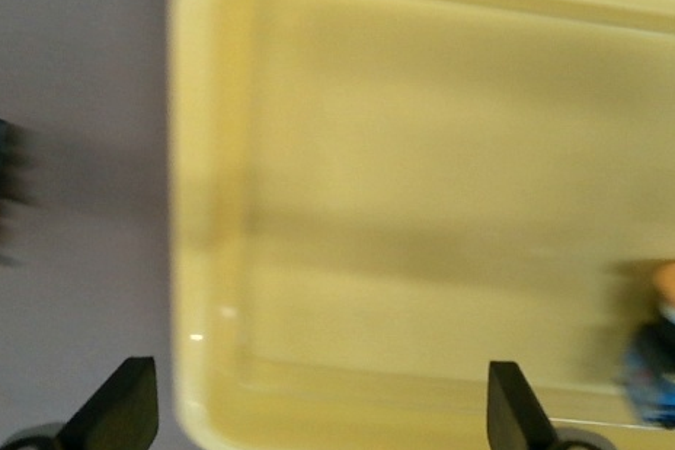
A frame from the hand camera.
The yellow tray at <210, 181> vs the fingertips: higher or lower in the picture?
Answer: Higher.
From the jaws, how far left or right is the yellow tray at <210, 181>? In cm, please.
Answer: Left 5.2 centimetres.
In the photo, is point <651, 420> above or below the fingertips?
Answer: Below.
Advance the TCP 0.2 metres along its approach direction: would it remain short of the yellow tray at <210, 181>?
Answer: No.
